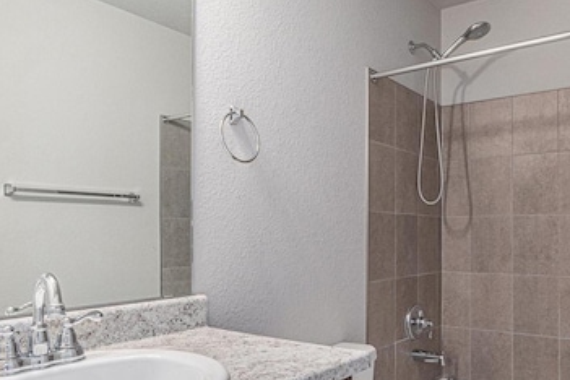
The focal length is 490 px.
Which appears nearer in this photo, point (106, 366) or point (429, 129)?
point (106, 366)

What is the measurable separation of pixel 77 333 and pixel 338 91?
4.31 feet

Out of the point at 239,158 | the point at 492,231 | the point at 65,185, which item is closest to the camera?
the point at 65,185

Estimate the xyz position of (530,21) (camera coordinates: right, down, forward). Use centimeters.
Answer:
(126, -86, 246)

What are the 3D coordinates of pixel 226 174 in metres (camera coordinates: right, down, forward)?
(-0.17, -0.04, 1.54)

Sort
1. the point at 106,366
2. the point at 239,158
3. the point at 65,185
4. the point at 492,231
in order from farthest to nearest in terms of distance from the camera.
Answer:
the point at 492,231 > the point at 239,158 > the point at 65,185 > the point at 106,366

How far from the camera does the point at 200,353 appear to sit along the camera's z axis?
3.59 ft

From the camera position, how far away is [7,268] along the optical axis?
3.68ft

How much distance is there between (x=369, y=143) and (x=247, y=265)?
88 cm

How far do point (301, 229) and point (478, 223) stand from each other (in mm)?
1214

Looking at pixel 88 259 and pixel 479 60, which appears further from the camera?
pixel 479 60

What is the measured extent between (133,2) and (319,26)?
30.0 inches

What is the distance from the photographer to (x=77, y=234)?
4.03 ft

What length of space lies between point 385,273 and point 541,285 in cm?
82

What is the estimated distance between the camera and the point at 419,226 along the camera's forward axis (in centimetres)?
247

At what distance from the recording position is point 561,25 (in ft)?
7.74

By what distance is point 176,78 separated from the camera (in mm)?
1451

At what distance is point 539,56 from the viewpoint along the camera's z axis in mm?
2386

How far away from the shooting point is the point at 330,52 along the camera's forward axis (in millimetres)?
1997

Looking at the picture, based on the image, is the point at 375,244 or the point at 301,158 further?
the point at 375,244

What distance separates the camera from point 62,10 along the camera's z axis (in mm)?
1276

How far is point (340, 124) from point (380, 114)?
317 mm

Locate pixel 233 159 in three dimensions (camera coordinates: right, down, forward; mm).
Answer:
(-148, -86, 1564)
